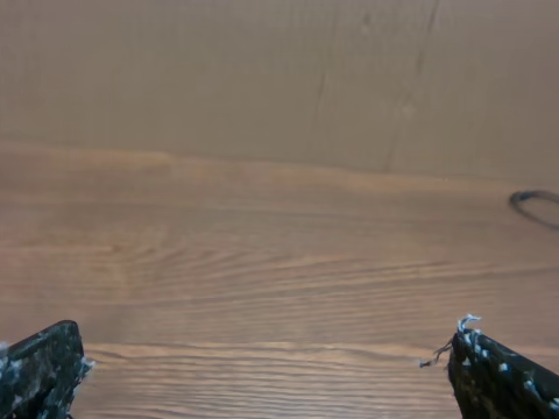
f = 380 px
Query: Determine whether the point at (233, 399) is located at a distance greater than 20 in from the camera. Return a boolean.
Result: false
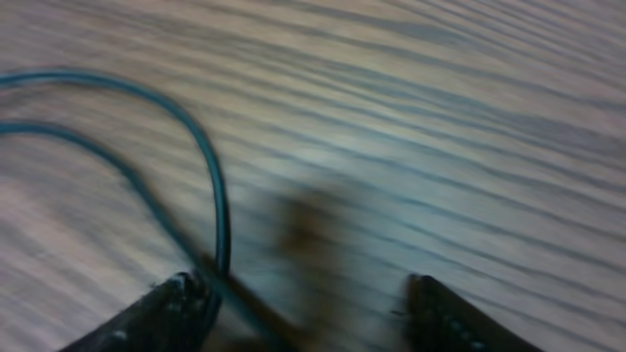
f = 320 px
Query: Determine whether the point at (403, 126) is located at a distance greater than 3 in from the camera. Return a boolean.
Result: true
